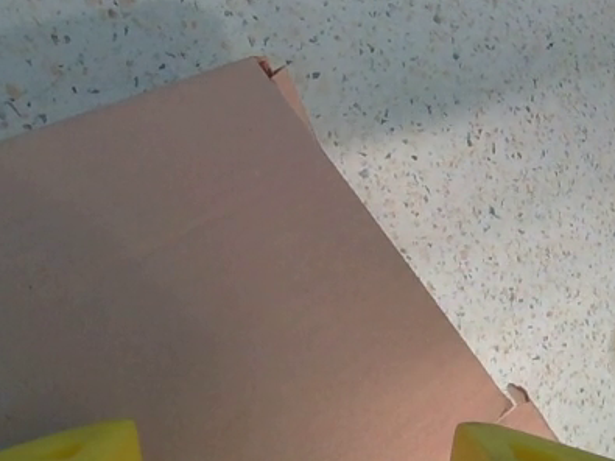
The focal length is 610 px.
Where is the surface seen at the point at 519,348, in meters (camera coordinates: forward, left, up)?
(0.264, -0.091, -0.051)

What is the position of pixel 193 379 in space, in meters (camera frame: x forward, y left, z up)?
(0.107, 0.020, -0.026)

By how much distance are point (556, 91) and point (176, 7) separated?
0.201 meters

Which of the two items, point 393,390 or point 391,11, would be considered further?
point 391,11

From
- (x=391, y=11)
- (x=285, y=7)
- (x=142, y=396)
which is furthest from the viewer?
(x=391, y=11)

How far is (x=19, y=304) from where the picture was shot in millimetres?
100

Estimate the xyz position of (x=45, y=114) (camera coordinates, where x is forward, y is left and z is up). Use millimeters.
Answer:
(159, 70, 31)

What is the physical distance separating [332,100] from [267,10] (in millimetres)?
38

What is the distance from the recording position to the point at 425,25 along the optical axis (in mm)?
251

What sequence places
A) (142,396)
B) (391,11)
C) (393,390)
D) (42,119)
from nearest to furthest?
(142,396) < (393,390) < (42,119) < (391,11)

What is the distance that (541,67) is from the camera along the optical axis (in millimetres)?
297

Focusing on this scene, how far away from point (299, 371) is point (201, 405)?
0.020 metres

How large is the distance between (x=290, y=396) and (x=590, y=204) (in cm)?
24.9

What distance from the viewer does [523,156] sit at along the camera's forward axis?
0.281 m

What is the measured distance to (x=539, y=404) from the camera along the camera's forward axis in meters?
0.268

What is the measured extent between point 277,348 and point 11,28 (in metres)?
0.112

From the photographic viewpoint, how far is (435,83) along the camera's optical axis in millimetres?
251

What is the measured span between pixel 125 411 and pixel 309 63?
0.482 ft

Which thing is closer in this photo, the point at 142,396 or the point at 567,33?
the point at 142,396

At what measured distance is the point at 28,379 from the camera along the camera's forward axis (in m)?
0.096

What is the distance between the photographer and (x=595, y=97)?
0.324 metres

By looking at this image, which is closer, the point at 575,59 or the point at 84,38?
the point at 84,38

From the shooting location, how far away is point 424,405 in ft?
0.409
